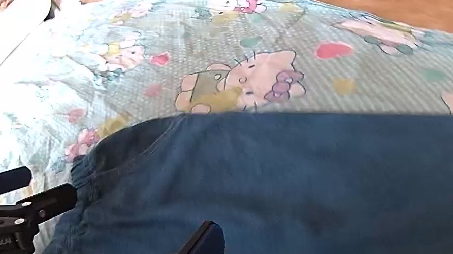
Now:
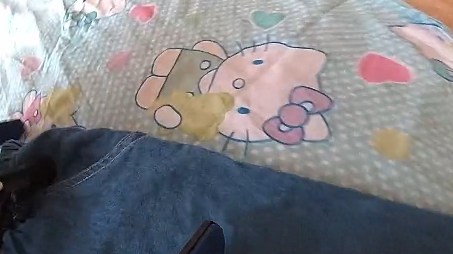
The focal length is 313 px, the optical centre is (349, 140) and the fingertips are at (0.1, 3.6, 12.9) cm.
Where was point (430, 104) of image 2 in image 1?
[367, 60]
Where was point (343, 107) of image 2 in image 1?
[310, 76]
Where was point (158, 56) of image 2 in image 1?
[182, 80]
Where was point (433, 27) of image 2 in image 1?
[363, 17]
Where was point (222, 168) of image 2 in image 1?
[243, 117]
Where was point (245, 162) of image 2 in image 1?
[257, 112]
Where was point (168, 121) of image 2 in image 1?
[201, 111]
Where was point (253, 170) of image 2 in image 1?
[262, 114]
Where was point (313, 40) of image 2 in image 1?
[284, 45]
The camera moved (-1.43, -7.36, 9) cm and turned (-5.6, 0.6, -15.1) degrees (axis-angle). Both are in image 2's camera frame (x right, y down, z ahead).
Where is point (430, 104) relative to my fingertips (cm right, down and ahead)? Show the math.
In image 1: (367, 60)
Lens distortion: small
Corrected for the turn = (367, 60) rotated by (5.6, -0.6, 15.1) degrees = (389, 34)
Disparity in y = 34 - 104 = -70 px
Pixels from centre = 34 - 140 = -106 px
Depth = (focal length × move down - pixels from centre × move ahead) / disparity = (313 × (-7.36) - (-106) × 9) / (-70) = (-2303.68 - (-954)) / (-70) = -1349.68 / (-70) = 19.3 cm
Right of the camera ≈ 5.2 cm
Down from the camera ≈ -2.3 cm
From the fingertips = (right, down, depth) - fingertips = (5.2, -2.3, 19.3) - (0.1, 3.6, 12.9) = (5.1, -5.9, 6.4) cm
Between the fingers? no
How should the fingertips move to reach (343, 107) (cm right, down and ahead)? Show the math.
In image 1: (310, 76)
Lens distortion: small
Corrected for the turn = (310, 76) rotated by (5.6, -0.6, 15.1) degrees = (328, 35)
Disparity in y = 35 - 107 = -72 px
Pixels from centre = 35 - 140 = -105 px
Depth = (focal length × move down - pixels from centre × move ahead) / disparity = (313 × (-7.36) - (-105) × 9) / (-72) = (-2303.68 - (-945)) / (-72) = -1358.68 / (-72) = 18.9 cm
Right of the camera = (x - centre x) × depth / focal length = (343 - 349) × 18.9 / 313 = -0.4 cm
Down from the camera = (y - centre y) × depth / focal length = (107 - 140) × 18.9 / 313 = -2.0 cm
From the fingertips = (right, down, depth) - fingertips = (-0.4, -2.0, 18.9) - (0.1, 3.6, 12.9) = (-0.5, -5.6, 6.0) cm
Between the fingers? no
